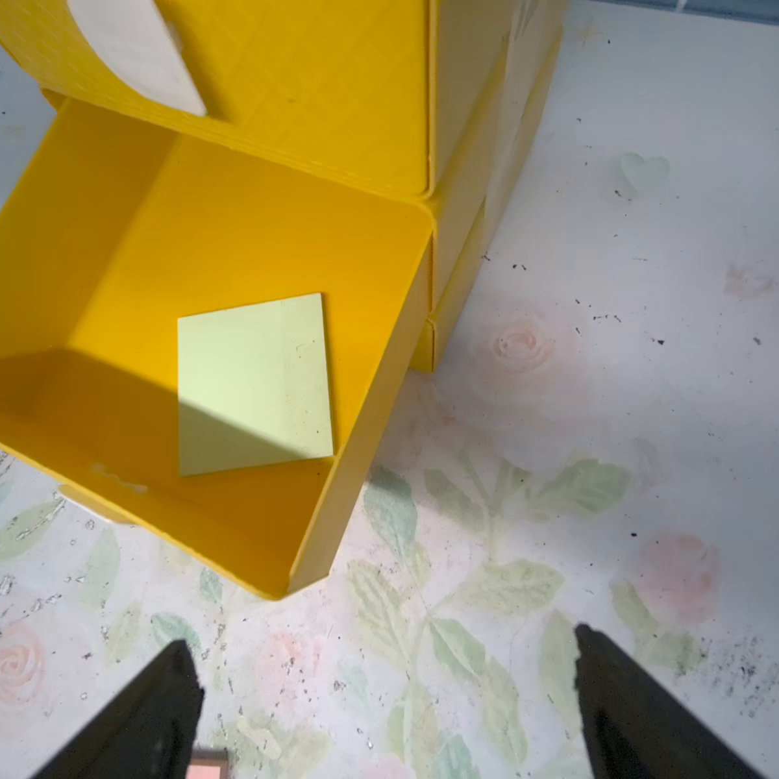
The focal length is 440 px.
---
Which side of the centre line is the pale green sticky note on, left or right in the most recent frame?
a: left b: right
a
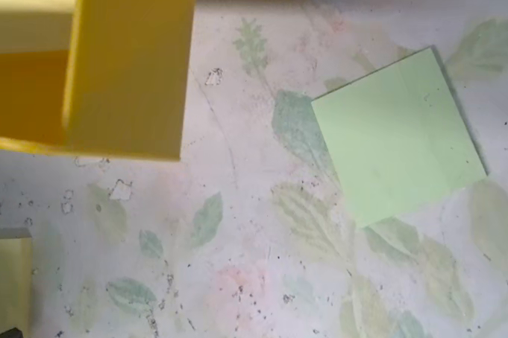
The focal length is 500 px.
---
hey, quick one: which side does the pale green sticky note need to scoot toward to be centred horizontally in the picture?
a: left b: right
a
